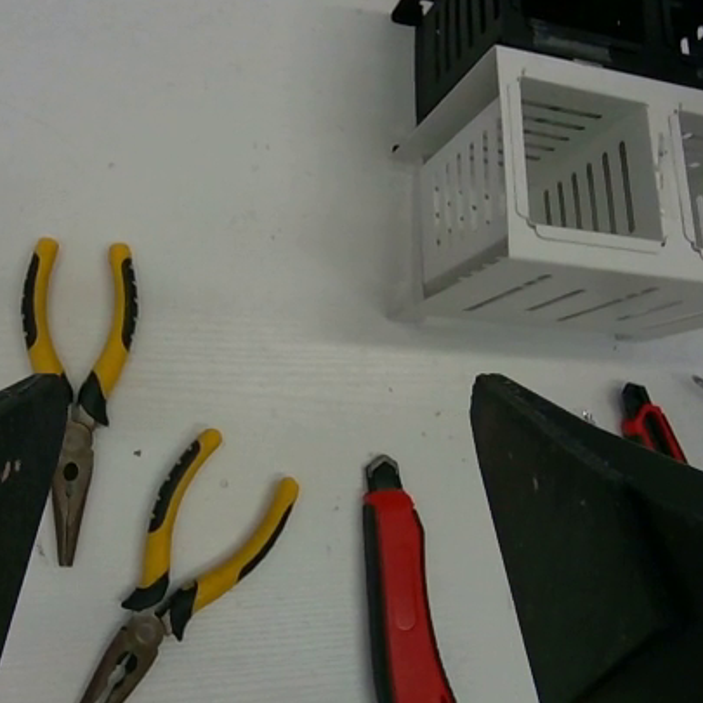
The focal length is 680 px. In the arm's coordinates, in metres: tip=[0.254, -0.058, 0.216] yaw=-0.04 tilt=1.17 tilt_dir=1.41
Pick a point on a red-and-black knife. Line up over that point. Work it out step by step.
Red-and-black knife: at (408, 606)
Spot straight below the gripper: (164, 451)
Gap right in the image ≈ 0.129 m
Gap up in the image ≈ -0.080 m
Image right, in the arm's axes = (cos(yaw), sin(yaw)) = (cos(-0.04), sin(-0.04)) = (0.999, -0.040)
Image up, in the arm's axes = (-sin(yaw), cos(yaw)) = (0.040, 0.999)
Move = gap right * image right + gap up * image up = 0.129 * (0.999, -0.040) + (-0.080) * (0.040, 0.999) = (0.126, -0.085) m
New position = tip + move = (0.254, -0.058) + (0.126, -0.085) = (0.380, -0.143) m
Length of the move = sqrt(0.126^2 + (-0.085)^2) = 0.152 m
Lined up before the move (within 0.02 m)? 0.152 >= 0.02, so no
